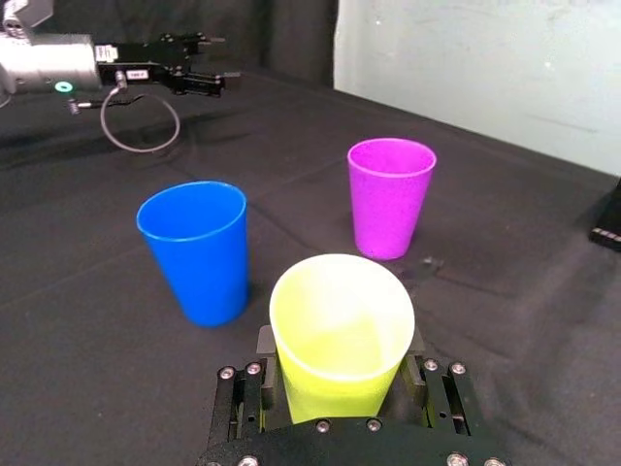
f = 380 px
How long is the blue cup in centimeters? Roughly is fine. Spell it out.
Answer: nine centimetres
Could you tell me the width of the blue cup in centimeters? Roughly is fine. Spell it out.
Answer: five centimetres
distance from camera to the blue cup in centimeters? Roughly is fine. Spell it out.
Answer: twenty-six centimetres
